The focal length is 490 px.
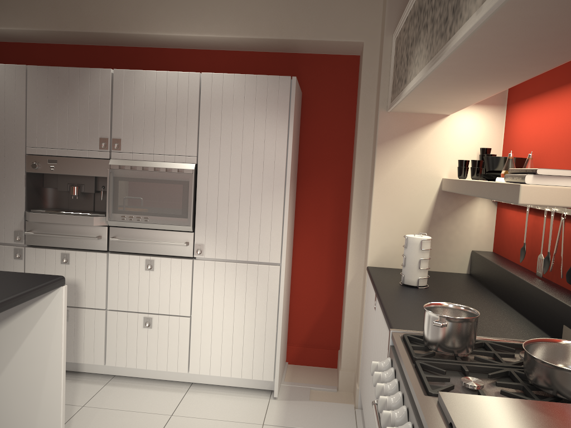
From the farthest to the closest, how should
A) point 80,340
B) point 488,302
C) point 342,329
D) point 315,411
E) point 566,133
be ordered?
point 342,329 → point 80,340 → point 315,411 → point 488,302 → point 566,133

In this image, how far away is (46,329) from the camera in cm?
258

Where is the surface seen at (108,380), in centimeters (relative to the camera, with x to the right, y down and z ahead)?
(-132, 126, 369)

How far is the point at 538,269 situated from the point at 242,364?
6.72ft

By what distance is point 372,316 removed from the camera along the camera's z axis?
2942 mm

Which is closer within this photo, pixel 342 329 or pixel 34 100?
pixel 34 100

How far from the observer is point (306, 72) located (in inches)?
159

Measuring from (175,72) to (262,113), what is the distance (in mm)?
663

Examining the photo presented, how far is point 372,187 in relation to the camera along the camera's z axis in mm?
3428

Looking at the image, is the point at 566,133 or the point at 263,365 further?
the point at 263,365

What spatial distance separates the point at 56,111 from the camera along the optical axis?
3.49 meters

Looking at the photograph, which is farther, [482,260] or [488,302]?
[482,260]

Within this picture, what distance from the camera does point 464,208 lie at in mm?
3327

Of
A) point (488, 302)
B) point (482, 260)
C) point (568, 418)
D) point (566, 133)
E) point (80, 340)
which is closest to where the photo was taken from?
point (568, 418)

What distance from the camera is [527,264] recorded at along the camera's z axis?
9.04ft

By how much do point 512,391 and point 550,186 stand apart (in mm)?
840

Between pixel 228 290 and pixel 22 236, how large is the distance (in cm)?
156

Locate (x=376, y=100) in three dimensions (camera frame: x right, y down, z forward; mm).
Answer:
(651, -793, 3530)

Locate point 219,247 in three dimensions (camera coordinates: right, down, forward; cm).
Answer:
(-46, 25, 346)

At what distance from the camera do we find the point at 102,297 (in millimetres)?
3573

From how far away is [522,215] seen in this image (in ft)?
9.39

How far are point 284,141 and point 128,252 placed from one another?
1363mm

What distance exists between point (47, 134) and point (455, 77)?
281cm
